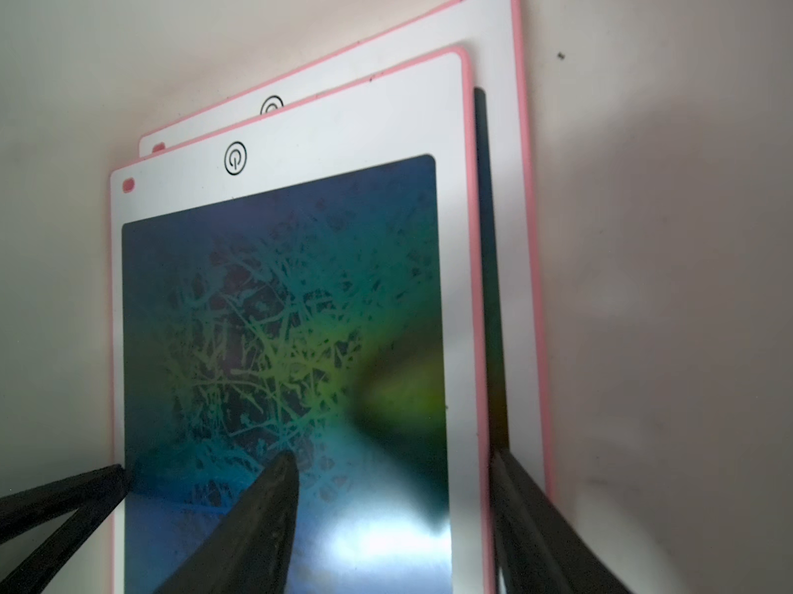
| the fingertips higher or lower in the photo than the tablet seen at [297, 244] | lower |
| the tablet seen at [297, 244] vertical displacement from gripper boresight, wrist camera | 0.047 m up |
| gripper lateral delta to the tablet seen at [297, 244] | 0.036 m left |
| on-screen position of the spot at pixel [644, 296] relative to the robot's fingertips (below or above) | above |
